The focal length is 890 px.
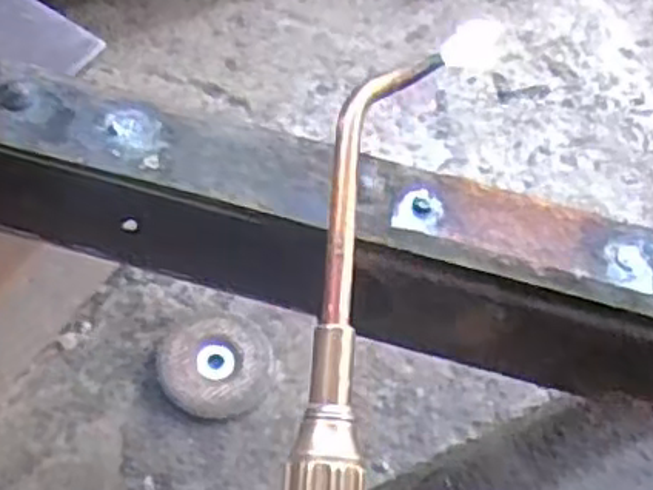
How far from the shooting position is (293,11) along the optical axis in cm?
93.1

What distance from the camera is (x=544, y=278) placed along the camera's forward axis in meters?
0.417

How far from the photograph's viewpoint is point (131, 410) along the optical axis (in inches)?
27.20

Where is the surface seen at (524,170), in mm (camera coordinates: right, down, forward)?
(186, -70, 846)

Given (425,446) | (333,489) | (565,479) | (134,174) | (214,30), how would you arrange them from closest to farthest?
(333,489) < (134,174) < (425,446) < (565,479) < (214,30)

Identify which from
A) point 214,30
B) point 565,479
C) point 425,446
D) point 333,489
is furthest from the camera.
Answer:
point 214,30

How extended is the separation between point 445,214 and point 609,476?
20.29 inches

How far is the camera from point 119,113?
42.5 cm

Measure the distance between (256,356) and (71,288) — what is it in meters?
0.172

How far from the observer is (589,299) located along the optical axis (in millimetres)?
417

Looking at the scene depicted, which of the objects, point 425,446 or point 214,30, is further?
point 214,30

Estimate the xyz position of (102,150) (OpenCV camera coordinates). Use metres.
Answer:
(-0.105, -0.044, 0.411)

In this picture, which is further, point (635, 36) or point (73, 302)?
point (635, 36)

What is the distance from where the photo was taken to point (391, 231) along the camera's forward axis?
414mm

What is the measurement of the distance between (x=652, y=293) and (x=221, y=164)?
211mm

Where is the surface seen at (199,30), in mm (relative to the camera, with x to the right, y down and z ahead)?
(-131, -222, 914)

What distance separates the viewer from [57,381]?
70.1cm

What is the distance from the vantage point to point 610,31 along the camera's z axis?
95.1 centimetres

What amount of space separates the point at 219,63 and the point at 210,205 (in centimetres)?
51.2

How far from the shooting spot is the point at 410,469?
0.706 m

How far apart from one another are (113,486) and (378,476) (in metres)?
0.203

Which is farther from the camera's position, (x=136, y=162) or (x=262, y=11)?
(x=262, y=11)

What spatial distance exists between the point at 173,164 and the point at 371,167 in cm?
9.5
